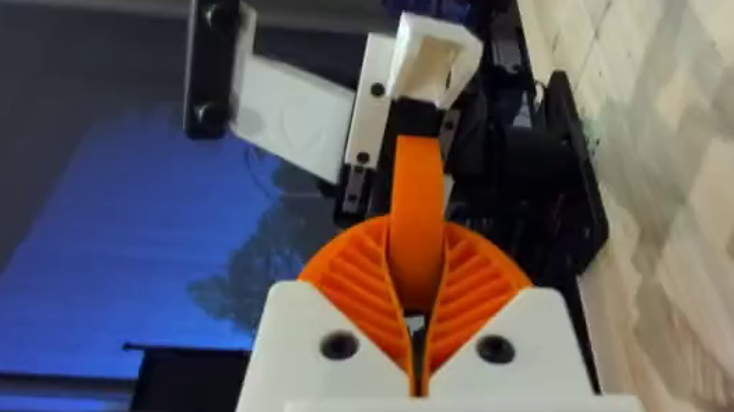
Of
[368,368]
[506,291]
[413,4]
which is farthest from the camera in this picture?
[413,4]

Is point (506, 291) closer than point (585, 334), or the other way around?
point (506, 291)

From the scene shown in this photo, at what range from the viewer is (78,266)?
6.908 feet

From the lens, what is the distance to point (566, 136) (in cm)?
42.7

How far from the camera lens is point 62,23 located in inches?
105.50

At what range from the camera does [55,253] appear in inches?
83.72

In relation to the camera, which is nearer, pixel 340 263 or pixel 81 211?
pixel 340 263

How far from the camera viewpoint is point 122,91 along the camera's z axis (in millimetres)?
2507

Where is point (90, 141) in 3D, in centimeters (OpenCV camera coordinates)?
(-123.3, -28.8, 237.2)

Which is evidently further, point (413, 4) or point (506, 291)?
point (413, 4)

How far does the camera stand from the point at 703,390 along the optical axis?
10.10 inches

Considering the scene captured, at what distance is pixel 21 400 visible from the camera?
1887 mm

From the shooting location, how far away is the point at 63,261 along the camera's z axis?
2.109 meters

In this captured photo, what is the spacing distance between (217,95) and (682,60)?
0.984 feet

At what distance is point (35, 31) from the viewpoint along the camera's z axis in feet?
8.676

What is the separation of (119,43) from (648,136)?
2821 millimetres

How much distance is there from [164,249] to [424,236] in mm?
2161

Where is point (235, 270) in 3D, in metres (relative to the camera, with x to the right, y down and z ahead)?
(-0.532, 0.262, 2.125)

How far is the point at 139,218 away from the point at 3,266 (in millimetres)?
513

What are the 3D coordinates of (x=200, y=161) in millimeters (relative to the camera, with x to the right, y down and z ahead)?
(-745, -202, 2359)

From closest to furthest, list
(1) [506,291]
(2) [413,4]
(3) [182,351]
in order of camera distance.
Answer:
(1) [506,291]
(2) [413,4]
(3) [182,351]

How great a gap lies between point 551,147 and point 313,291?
12.44 inches

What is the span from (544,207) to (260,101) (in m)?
0.274
